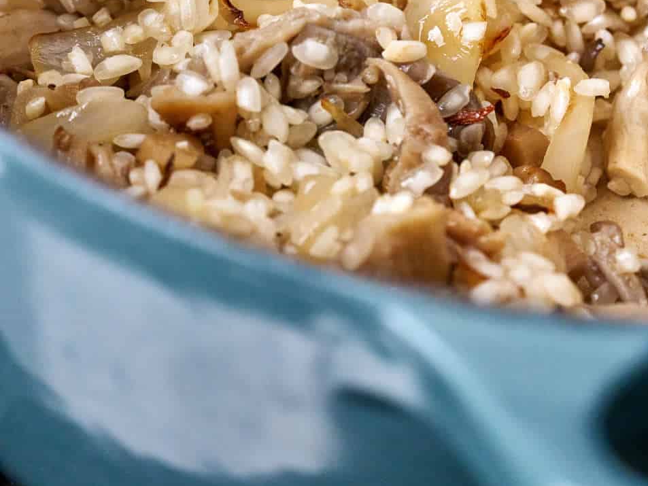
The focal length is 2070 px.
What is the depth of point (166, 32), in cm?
34.1
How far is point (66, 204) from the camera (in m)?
0.253
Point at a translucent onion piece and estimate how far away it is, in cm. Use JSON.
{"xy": [91, 120], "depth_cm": 32.3}
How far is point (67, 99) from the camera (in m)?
0.330
